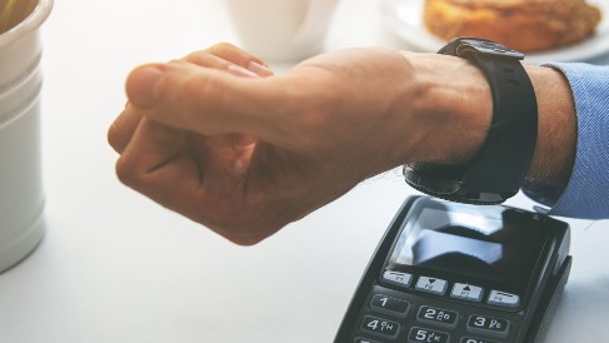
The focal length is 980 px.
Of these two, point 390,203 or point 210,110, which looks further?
point 390,203

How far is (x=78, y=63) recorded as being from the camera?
2.60 ft

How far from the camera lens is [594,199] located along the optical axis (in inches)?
21.8

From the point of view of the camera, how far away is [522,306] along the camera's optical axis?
0.48m

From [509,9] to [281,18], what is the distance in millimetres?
180

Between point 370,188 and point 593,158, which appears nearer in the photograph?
point 593,158

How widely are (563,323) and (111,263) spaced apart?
0.26m

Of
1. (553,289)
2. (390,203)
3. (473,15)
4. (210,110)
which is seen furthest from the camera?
(473,15)

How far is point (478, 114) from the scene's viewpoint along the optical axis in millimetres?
524

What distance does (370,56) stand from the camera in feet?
1.60

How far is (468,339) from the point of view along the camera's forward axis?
469 mm

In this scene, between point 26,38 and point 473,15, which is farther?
point 473,15

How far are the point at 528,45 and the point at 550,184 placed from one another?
24cm

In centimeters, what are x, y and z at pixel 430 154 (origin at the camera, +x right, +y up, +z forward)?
(7, 1, 52)

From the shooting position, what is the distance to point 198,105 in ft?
1.42

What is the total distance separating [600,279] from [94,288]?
0.29m

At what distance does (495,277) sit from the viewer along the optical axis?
1.64ft

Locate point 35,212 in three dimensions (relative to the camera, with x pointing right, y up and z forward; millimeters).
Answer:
(-157, -24, 586)

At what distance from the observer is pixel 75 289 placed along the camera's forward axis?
1.85 feet

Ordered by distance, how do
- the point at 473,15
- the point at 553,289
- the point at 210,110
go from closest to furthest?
the point at 210,110 < the point at 553,289 < the point at 473,15

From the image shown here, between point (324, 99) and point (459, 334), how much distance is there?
0.13m

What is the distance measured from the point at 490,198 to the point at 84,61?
0.39 m

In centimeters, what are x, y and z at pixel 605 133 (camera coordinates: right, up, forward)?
(17, 2, 55)
